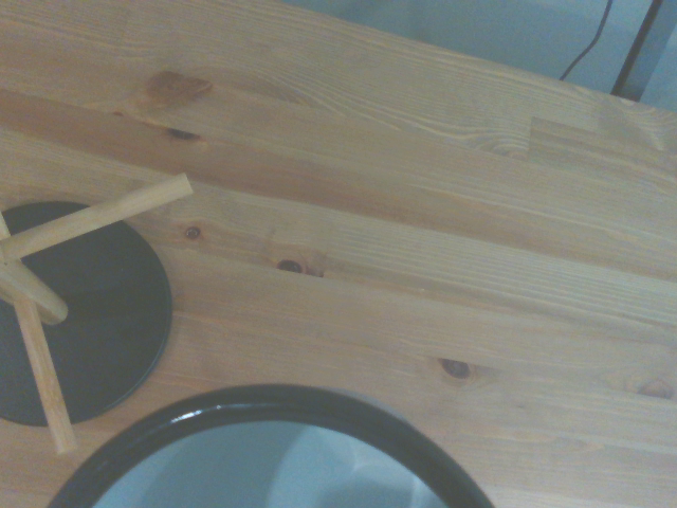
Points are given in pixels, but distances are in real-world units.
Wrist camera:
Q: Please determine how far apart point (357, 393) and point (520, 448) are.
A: The Euclidean distance from point (357, 393) to point (520, 448) measures 0.144 metres.
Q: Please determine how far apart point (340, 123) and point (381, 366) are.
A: The Euclidean distance from point (340, 123) to point (381, 366) measures 0.205 metres.
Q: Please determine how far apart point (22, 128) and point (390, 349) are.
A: The Euclidean distance from point (22, 128) to point (390, 349) measures 0.326 metres.
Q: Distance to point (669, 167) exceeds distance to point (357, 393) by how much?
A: The camera's distance to point (669, 167) is greater than its distance to point (357, 393) by 0.104 metres.
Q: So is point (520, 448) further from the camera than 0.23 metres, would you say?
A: Yep.
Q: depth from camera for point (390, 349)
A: The depth at point (390, 349) is 0.514 metres.
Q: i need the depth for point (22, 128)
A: Relative to the camera, point (22, 128) sits at a depth of 0.480 metres.
